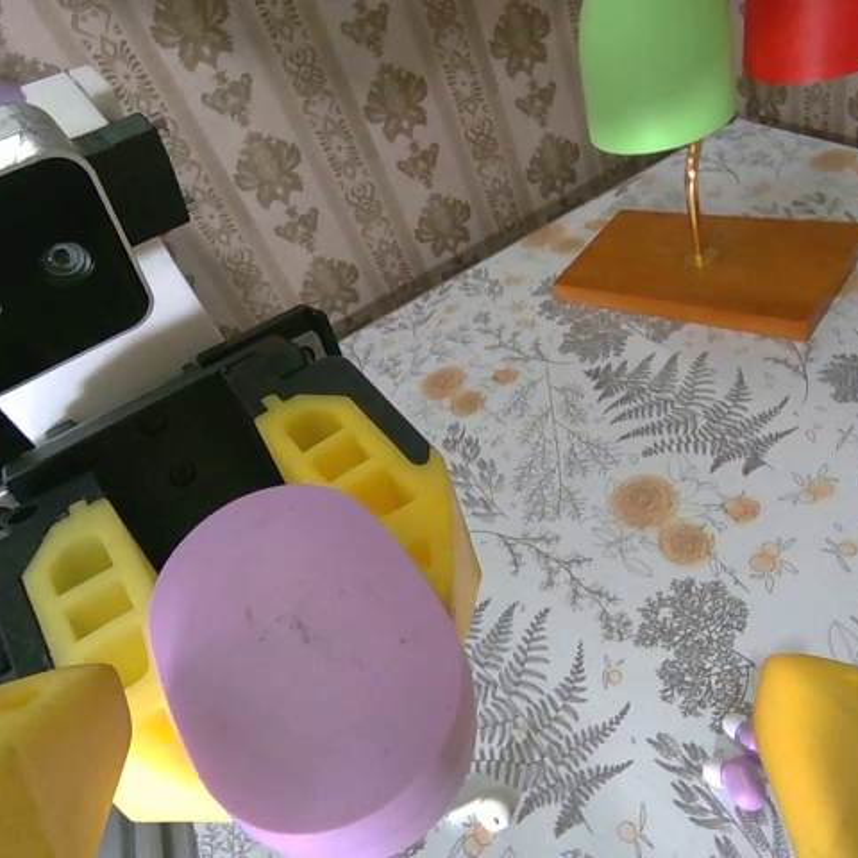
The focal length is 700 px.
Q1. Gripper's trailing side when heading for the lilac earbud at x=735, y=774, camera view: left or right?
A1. left

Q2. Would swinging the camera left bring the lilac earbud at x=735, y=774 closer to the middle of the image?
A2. no

